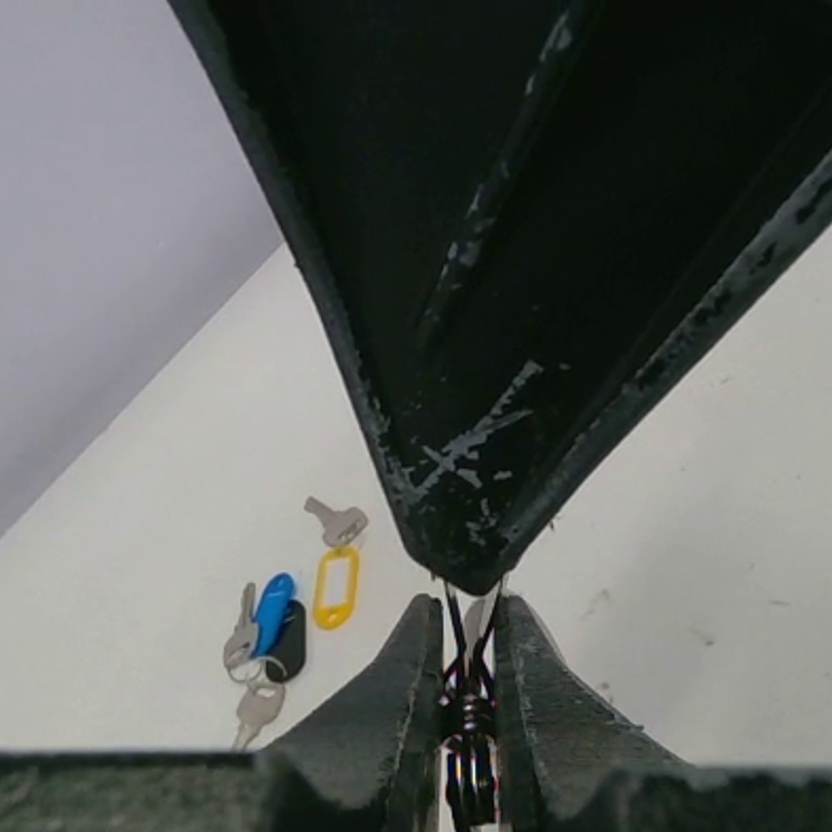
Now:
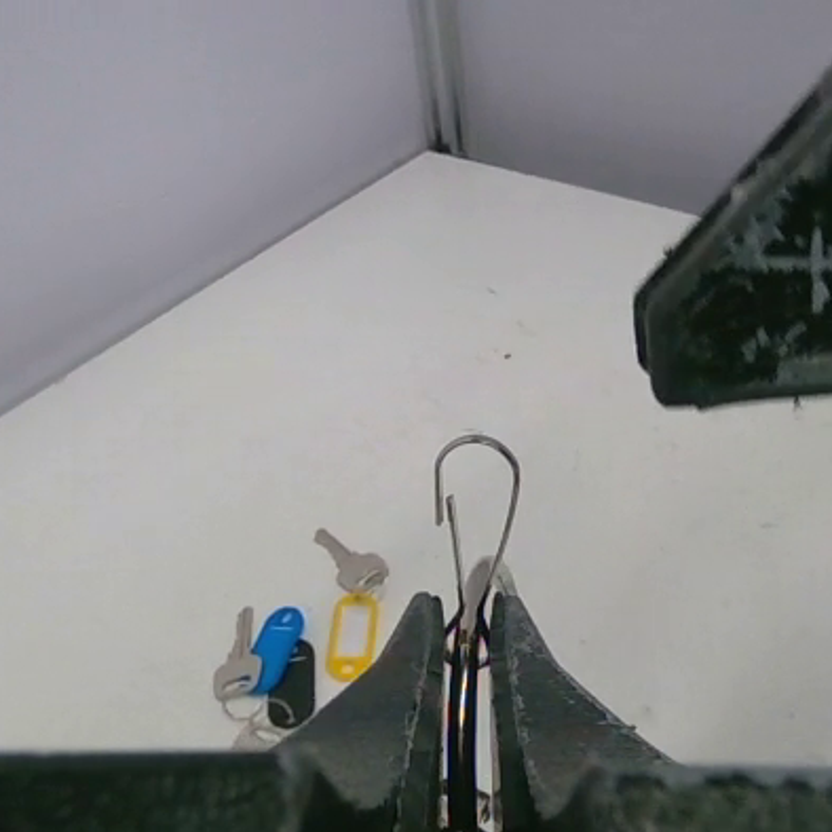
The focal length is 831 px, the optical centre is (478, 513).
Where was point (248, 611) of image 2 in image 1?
[250, 586]
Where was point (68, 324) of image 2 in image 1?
[103, 378]
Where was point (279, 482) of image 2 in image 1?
[275, 465]
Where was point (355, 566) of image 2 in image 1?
[338, 523]
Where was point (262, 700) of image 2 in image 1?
[261, 661]
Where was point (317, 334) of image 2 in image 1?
[306, 324]
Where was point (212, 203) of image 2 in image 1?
[203, 234]
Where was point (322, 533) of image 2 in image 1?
[310, 501]
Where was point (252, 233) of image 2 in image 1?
[250, 251]
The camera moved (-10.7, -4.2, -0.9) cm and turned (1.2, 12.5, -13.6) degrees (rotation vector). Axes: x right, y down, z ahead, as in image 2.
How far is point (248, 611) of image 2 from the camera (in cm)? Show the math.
In image 1: (250, 586)
Lens distortion: small
Corrected for the turn = (250, 586) rotated by (-1.2, -12.5, 13.6) degrees = (26, 527)
Parallax in x = 26 - 248 = -222 px
Pixels from centre = 26 - 478 = -452 px
Depth = (focal length · move right - pixels from centre · move ahead) / parallax = (831 · (-10.7) - (-452) · (-0.9)) / (-222) = (-8891.7 - 406.8) / (-222) = -9298.5 / (-222) = 41.9 cm
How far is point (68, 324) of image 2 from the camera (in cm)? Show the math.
In image 1: (103, 378)
Lens distortion: small
Corrected for the turn = (103, 378) rotated by (-1.2, -12.5, 13.6) degrees = (-90, 261)
Parallax in x = -90 - 68 = -158 px
Pixels from centre = -90 - 478 = -568 px
Depth = (focal length · move right - pixels from centre · move ahead) / parallax = (831 · (-10.7) - (-568) · (-0.9)) / (-158) = (-8891.7 - 511.2) / (-158) = -9402.9 / (-158) = 59.5 cm
